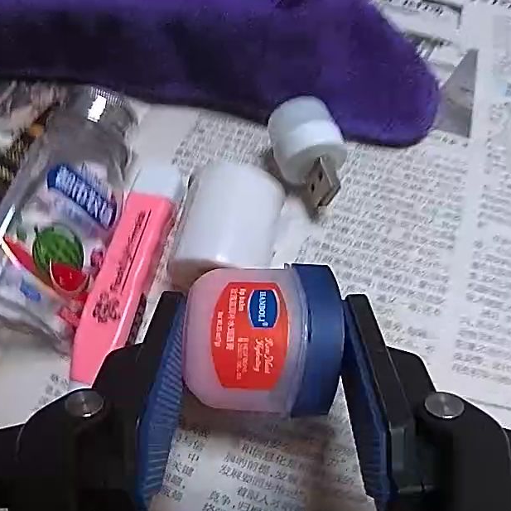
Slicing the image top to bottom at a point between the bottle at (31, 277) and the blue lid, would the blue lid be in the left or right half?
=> right
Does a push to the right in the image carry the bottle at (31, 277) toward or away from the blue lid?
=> toward
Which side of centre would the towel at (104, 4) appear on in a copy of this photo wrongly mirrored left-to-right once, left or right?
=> right
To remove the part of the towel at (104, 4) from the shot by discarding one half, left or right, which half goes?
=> left
